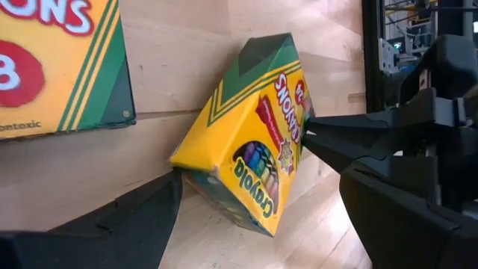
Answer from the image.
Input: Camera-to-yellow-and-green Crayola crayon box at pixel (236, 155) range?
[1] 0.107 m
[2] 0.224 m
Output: [1] 0.107 m
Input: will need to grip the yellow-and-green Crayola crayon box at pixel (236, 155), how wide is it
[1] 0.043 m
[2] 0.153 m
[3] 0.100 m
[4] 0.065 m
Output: [3] 0.100 m
